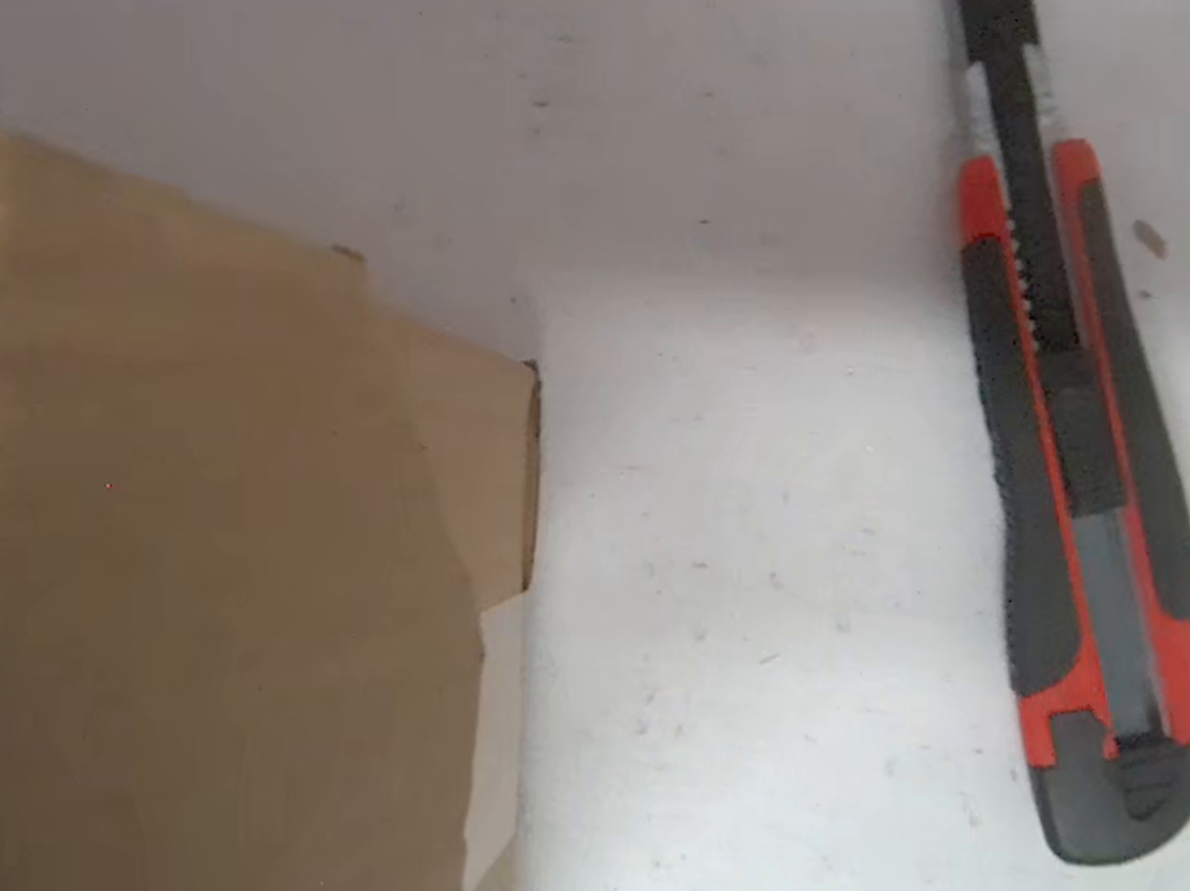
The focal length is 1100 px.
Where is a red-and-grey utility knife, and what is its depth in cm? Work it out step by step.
Location: (1111, 667)
Opposite edges: (981, 395), (1149, 375)
Size in pixels = sqrt((1149 - 981)^2 + (395 - 375)^2) = 169 px
Real size ≈ 3.5 cm
Distance = focal length * real size / size in pixels = 1100 * 3.5 / 169 = 22.8 cm
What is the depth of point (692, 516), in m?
0.243
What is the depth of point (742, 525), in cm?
24.3
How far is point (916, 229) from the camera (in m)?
0.247
